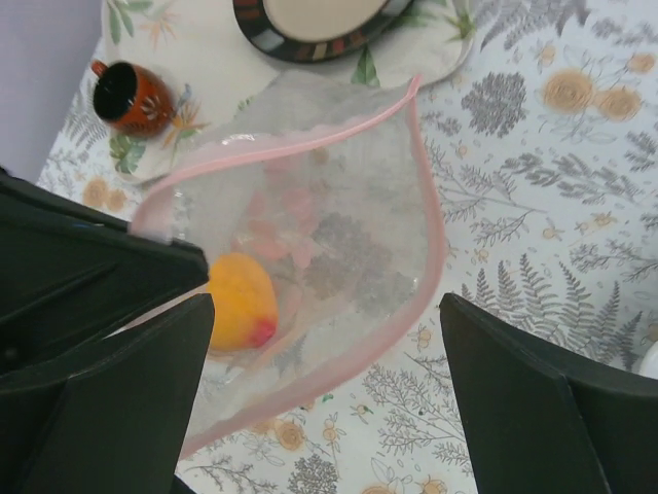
From this vantage point, how far off is point (486, 227)?
[A] 18.1 cm
[B] 36.5 cm
Answer: B
Point (341, 291) and point (9, 342): which is further from the camera?
[A] point (341, 291)
[B] point (9, 342)
Answer: A
How far from the camera would you say point (468, 171) is?
[A] 37.6 cm
[B] 74.4 cm
[C] 147.1 cm
Answer: A
Work out how far point (537, 78) is from the camera's viewpoint.
[A] 19.3 cm
[B] 36.5 cm
[C] 69.1 cm
Answer: B
Quick one: depth of point (543, 242)?
[A] 16.5 cm
[B] 50.4 cm
[C] 24.0 cm
[D] 34.7 cm
Answer: D
